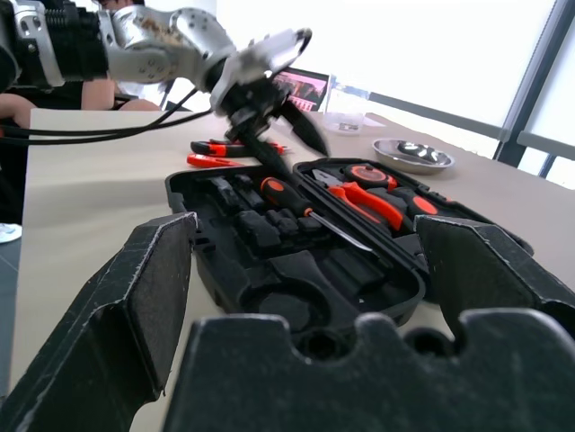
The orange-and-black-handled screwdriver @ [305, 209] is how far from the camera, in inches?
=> Around 13.6 inches.
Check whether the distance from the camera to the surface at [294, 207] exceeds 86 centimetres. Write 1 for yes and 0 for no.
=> 0
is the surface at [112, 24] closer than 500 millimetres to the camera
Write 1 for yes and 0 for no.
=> 1
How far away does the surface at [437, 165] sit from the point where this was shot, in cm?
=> 57.7 centimetres, roughly.
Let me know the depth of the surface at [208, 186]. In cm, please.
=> I'd estimate 37.7 centimetres.
